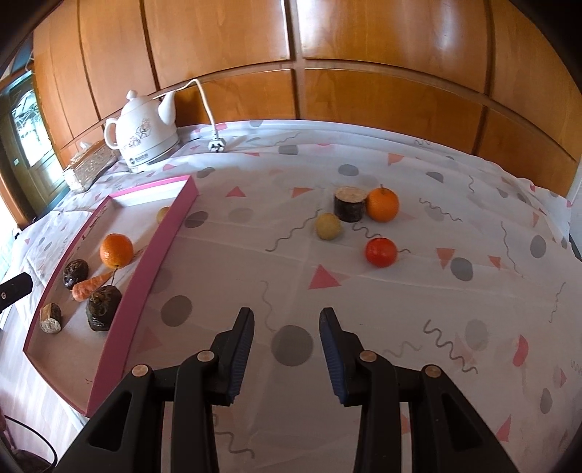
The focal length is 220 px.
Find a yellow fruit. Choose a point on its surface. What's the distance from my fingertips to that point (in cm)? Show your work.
Where the fingertips would meet: pixel (287, 315), depth ≈ 12.9 cm
Yellow fruit: pixel (328, 225), depth ≈ 21.2 cm
Ahead = object depth - fingertip depth = 21.2 - 12.9 = 8.3 cm
Right of the fingertips ≈ 3.9 cm
Down from the fingertips ≈ -6.3 cm
Straight-line distance = sqrt(ahead^2 + right^2 + down^2) = sqrt(8.3^2 + 3.9^2 + (-6.3)^2) = 11.1 cm
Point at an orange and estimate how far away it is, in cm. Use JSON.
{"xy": [116, 251], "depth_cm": 18.6}
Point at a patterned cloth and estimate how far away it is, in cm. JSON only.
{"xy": [467, 247], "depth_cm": 19.9}
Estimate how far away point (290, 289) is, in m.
0.18
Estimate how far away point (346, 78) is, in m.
0.31
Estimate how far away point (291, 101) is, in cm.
38.3
